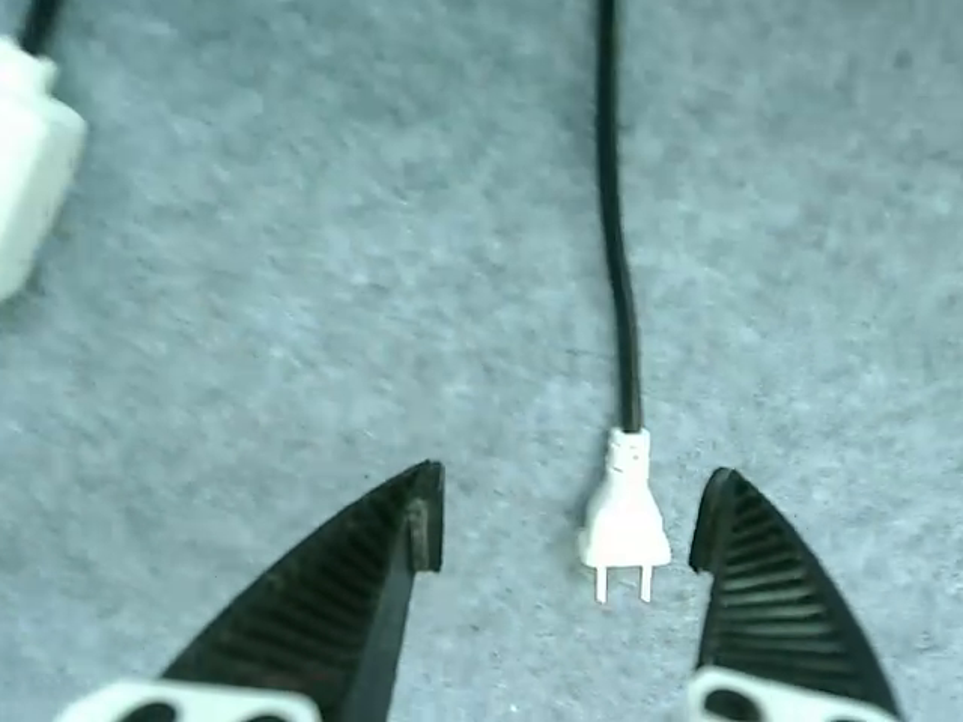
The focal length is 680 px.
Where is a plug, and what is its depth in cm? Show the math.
Pixel: (623, 533)
Endpoints: (586, 523), (658, 510)
Size in pixels = √((658 − 586)² + (523 − 510)²) = 73 px
Physical size ≈ 2.1 cm
Depth = focal length × physical size / size in pixels = 680 × 2.1 / 73 = 19.6 cm
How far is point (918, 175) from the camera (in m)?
0.16
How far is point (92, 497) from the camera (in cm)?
19.3
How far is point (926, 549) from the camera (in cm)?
20.0
